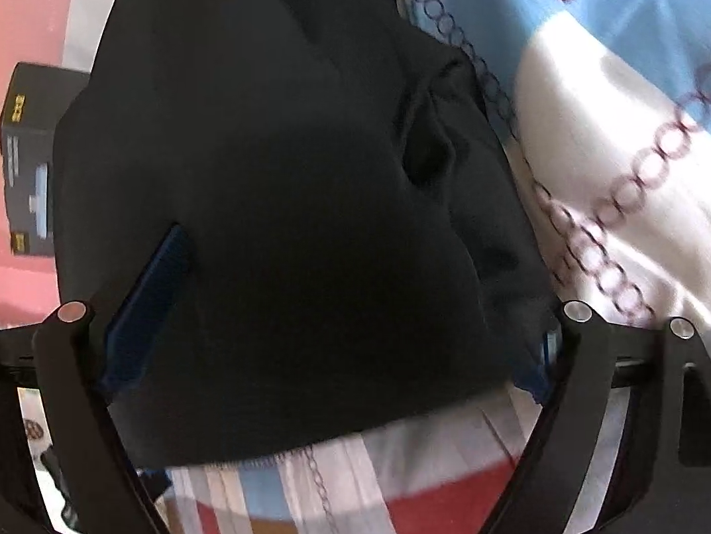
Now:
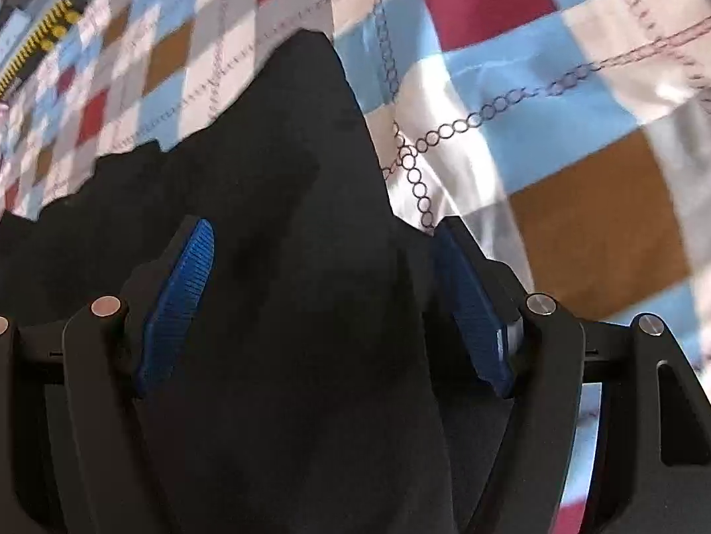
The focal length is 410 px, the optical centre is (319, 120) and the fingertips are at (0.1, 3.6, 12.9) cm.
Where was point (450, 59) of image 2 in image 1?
[587, 8]
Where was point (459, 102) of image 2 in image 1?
[648, 88]
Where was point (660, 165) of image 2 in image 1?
out of view
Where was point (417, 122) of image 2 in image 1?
[580, 166]
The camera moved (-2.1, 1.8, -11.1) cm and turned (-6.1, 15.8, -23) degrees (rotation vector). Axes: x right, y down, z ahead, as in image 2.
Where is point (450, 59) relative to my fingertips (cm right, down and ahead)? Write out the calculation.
Match in image 1: (587, 8)
Lens distortion: too large to triangulate
Depth by eye ≈ 20.1 cm
Right of the camera ≈ 6.7 cm
Down from the camera ≈ -3.1 cm
From the fingertips = (right, down, depth) − fingertips = (6.7, -3.1, 20.1) − (0.1, 3.6, 12.9) = (6.6, -6.7, 7.2) cm
If I closed now, would that point be between the fingertips? no
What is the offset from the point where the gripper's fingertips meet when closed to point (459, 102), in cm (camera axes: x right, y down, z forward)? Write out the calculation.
Match in image 1: (648, 88)
Lens distortion: too large to triangulate
Depth by eye ≈ 19.2 cm
Right of the camera ≈ 6.8 cm
Down from the camera ≈ -0.9 cm
From the fingertips = (right, down, depth) − fingertips = (6.8, -0.9, 19.2) − (0.1, 3.6, 12.9) = (6.7, -4.5, 6.3) cm
If I closed now, would that point be between the fingertips? no
